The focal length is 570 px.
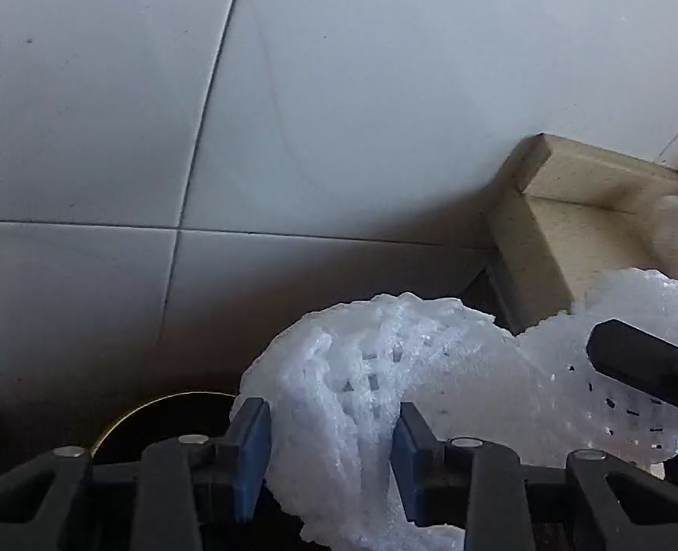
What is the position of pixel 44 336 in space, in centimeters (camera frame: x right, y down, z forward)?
(-22.5, 4.6, 39.5)

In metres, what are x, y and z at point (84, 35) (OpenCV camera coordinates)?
(-0.113, -0.107, 0.221)

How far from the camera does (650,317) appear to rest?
0.612ft

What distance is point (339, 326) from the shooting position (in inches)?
6.10

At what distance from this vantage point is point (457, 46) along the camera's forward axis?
0.272 metres

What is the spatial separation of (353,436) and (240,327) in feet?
1.044

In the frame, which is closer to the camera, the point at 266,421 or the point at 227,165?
the point at 266,421

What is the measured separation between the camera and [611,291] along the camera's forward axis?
202 millimetres

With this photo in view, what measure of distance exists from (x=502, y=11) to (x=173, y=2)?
159mm

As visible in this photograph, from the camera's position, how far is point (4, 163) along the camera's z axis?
10.38 inches

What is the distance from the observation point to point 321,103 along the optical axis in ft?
0.942

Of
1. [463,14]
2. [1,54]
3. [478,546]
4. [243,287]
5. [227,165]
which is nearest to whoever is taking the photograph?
[478,546]

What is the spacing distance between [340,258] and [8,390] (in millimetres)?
321

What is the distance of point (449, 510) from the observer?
0.101 metres

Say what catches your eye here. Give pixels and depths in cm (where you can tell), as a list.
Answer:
- white tiled wall (251,20): 23.8 cm
- white foam mesh fruit net (366,401)

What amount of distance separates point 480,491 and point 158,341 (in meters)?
0.391

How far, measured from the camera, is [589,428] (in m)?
0.173

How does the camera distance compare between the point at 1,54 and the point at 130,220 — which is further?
the point at 130,220
